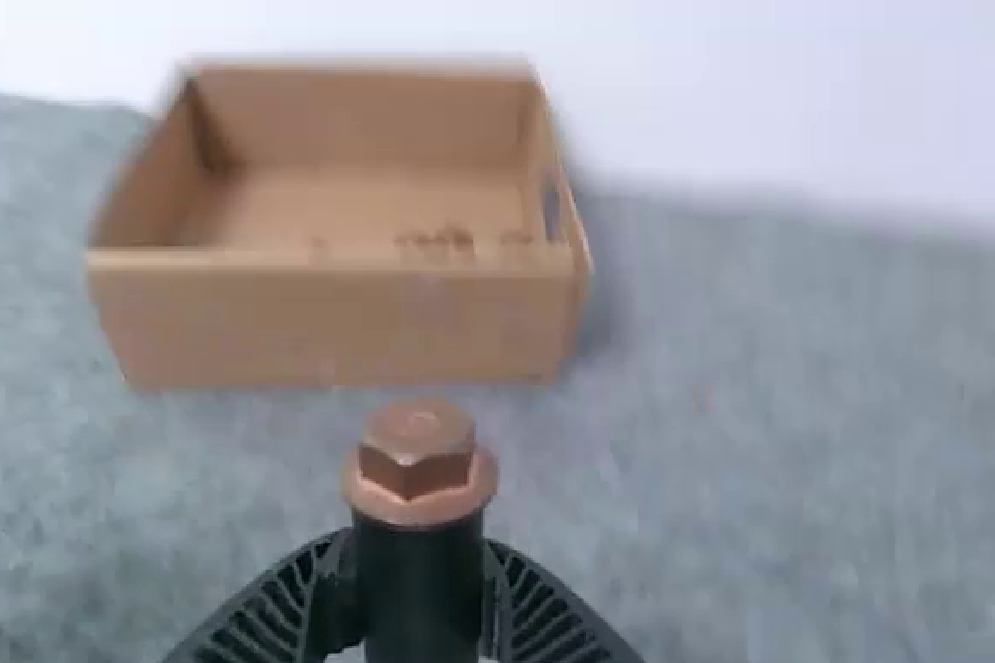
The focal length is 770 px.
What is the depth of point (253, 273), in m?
0.290
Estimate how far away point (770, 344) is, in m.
0.365
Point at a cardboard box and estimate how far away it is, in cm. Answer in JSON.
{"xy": [317, 224], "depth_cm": 41.9}
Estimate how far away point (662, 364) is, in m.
0.353
